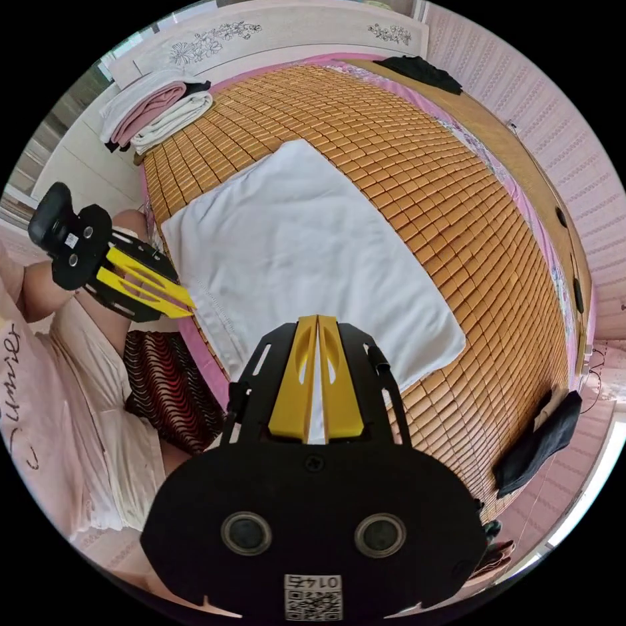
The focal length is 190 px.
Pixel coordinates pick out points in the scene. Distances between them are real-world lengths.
straight-line distance pixel (259, 415) to pixel (211, 410): 52 centimeters
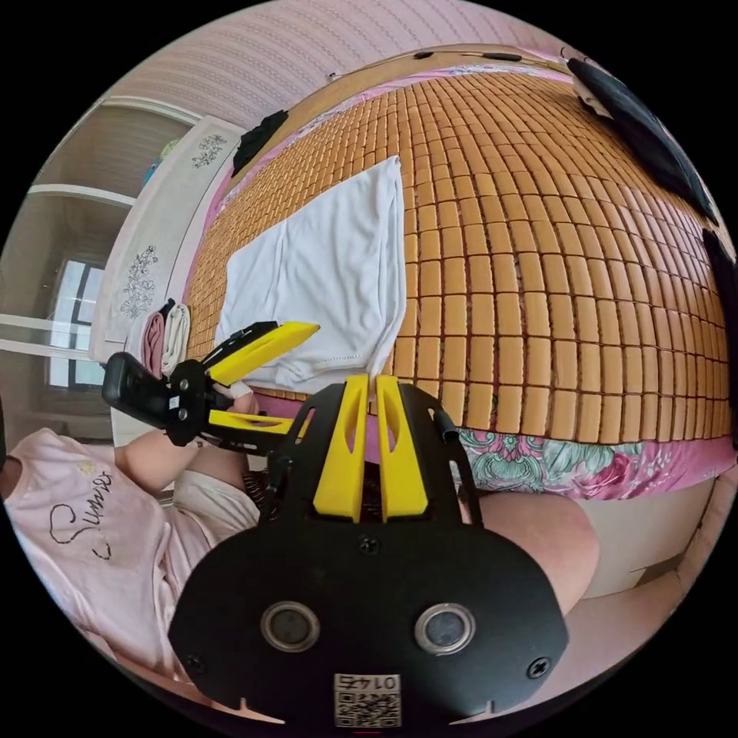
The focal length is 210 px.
straight-line distance pixel (397, 211) to pixel (535, 448): 29 centimeters
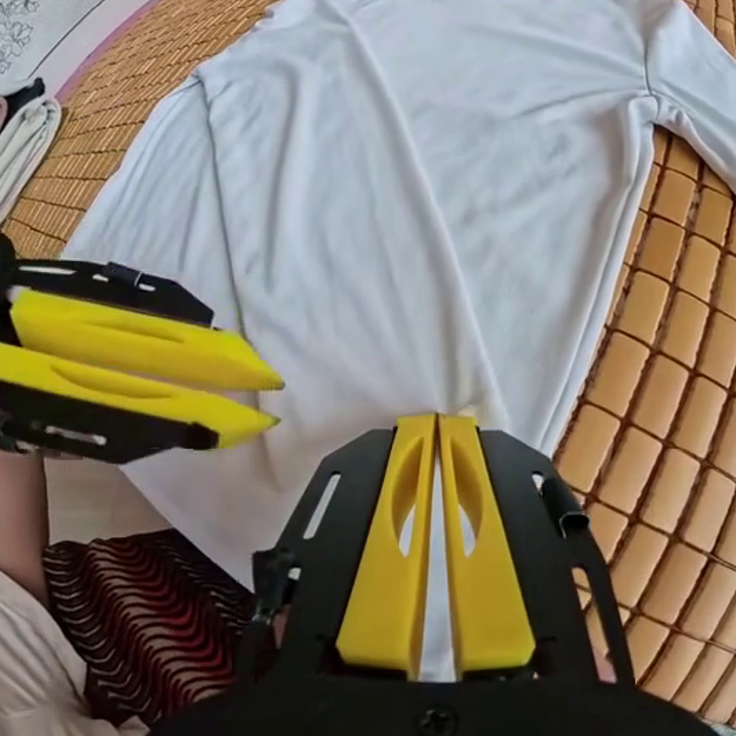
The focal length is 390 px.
straight-line distance pixel (497, 214) to pixel (677, 483): 17 centimeters
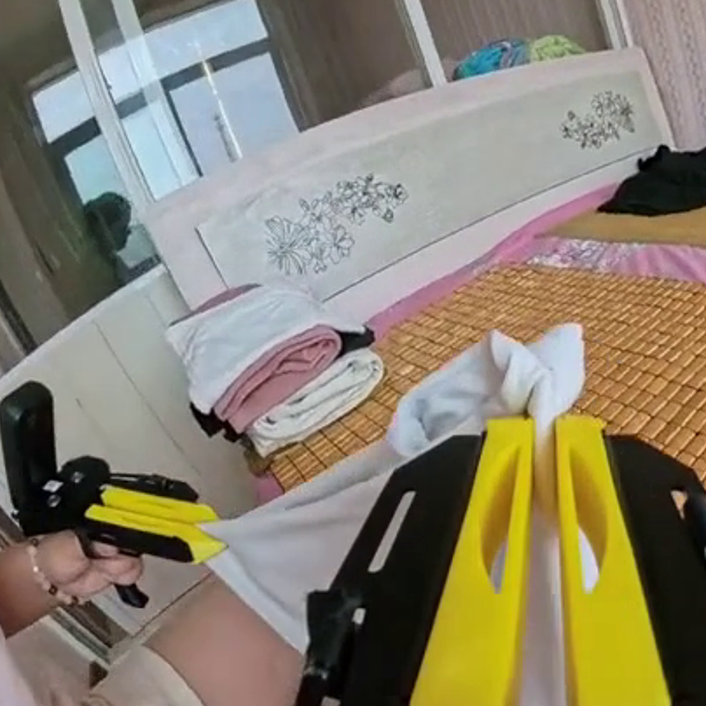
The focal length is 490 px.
straight-line distance pixel (622, 2) to pixel (603, 84): 44 centimeters
